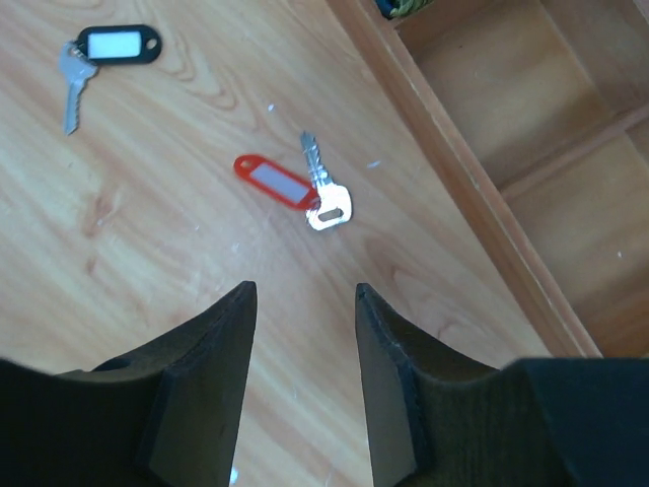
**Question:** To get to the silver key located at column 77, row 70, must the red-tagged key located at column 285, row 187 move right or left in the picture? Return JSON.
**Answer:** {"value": "left"}

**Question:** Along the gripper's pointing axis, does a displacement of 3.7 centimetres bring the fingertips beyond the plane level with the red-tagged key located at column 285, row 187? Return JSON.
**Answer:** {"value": false}

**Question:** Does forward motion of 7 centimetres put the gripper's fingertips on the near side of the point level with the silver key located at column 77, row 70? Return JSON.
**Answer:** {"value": true}

